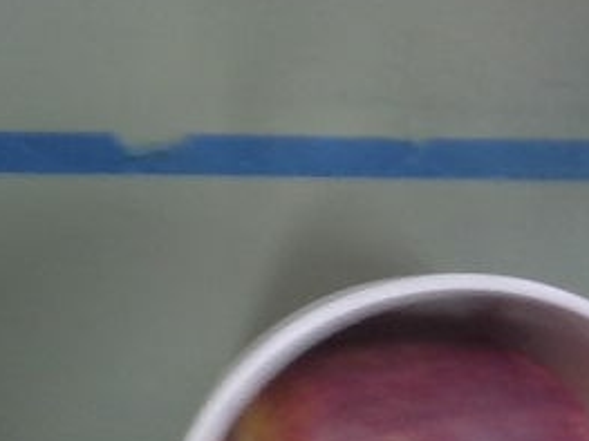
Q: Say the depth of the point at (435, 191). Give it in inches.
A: Along the camera's viewing axis, the point at (435, 191) is 10 in out.
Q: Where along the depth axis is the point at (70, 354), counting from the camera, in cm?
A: The distance from the camera to the point at (70, 354) is 25 cm.
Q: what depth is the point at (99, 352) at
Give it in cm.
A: The camera sees the point at (99, 352) at a depth of 25 cm.
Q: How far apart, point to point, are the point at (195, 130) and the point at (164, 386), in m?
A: In the real scene, the point at (195, 130) and the point at (164, 386) are separated by 0.06 m, point to point.
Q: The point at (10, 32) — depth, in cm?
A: The depth of the point at (10, 32) is 24 cm.
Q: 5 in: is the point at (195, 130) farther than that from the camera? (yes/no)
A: Yes
